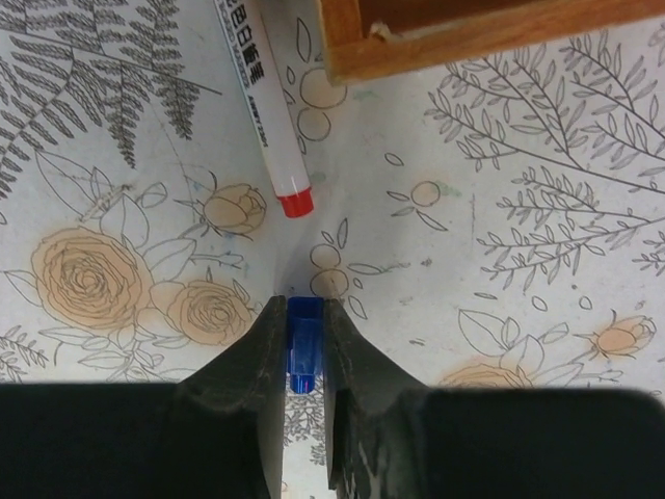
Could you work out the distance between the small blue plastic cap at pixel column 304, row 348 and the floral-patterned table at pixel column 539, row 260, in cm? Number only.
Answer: 8.1
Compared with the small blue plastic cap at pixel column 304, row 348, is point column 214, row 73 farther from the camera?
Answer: no
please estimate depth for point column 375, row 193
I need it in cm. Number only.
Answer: 13.7
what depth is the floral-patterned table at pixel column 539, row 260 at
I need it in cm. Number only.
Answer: 14.8
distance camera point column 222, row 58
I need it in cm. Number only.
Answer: 11.9
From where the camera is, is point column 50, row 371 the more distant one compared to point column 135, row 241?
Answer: yes
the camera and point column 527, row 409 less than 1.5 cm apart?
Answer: no
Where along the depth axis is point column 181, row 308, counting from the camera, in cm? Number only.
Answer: 15.2
